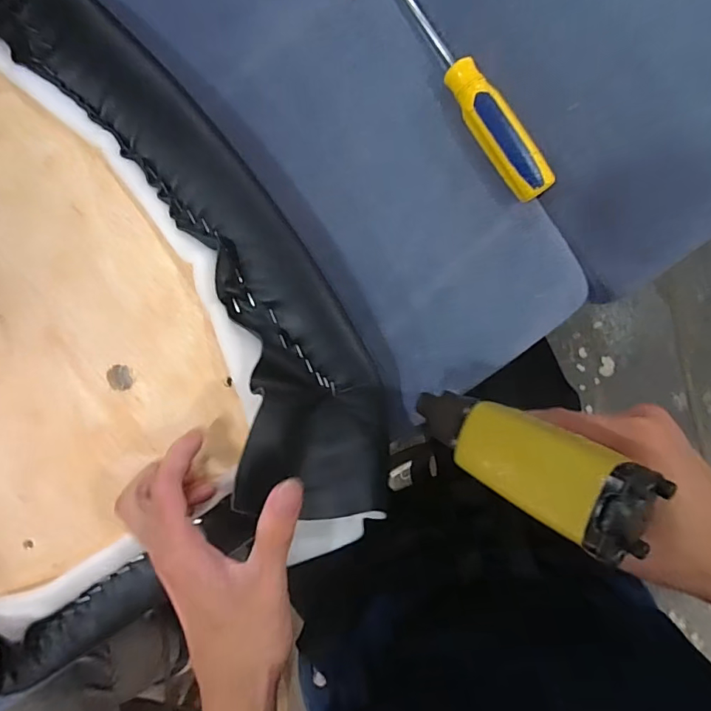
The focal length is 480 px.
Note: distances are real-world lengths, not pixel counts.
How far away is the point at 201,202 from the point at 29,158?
0.406 ft

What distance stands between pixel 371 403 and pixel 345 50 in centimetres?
27.1

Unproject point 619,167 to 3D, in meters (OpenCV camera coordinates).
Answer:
(0.203, -0.146, 0.369)

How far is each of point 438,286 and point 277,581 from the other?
0.240 metres

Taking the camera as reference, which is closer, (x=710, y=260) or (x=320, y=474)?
(x=320, y=474)

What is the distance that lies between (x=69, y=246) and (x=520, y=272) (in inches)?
13.14

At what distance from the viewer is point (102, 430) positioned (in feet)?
1.126

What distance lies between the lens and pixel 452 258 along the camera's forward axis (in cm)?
37.7

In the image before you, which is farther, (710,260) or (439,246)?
(710,260)

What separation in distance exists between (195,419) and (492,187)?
0.940ft

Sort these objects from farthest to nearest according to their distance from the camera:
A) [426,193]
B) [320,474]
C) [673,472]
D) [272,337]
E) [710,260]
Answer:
[710,260]
[426,193]
[272,337]
[320,474]
[673,472]

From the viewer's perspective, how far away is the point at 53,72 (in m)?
0.319

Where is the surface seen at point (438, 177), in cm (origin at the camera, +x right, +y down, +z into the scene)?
(6.5, -14.0, 37.3)

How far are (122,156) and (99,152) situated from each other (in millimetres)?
16

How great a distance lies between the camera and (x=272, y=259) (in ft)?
1.116

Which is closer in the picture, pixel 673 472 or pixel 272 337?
pixel 673 472

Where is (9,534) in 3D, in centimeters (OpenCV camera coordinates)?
(-25.4, 13.1, 35.0)

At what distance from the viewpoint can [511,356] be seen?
0.382 m

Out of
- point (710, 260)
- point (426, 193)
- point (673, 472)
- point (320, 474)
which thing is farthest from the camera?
point (710, 260)

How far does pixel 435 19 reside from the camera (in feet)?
1.193

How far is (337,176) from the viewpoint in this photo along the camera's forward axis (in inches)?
14.67

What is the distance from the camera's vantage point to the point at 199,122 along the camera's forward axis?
326mm

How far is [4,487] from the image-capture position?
34.4cm
